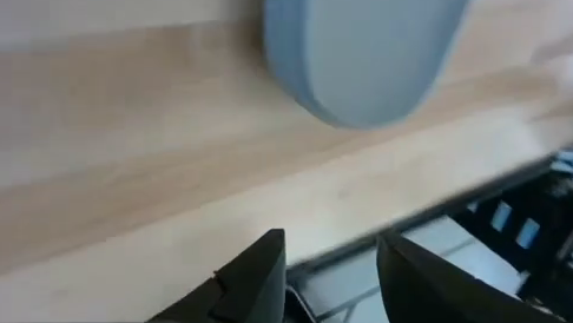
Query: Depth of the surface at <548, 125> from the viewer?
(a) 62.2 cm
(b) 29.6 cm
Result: b
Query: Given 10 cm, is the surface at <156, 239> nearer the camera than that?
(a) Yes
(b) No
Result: b
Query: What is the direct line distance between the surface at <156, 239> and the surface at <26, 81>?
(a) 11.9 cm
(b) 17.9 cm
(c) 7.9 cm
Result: c
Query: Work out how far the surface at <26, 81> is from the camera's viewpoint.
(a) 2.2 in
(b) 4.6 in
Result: b
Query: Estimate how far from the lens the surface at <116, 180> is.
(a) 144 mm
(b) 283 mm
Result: a
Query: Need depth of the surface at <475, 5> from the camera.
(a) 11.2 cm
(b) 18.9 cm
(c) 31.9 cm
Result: b
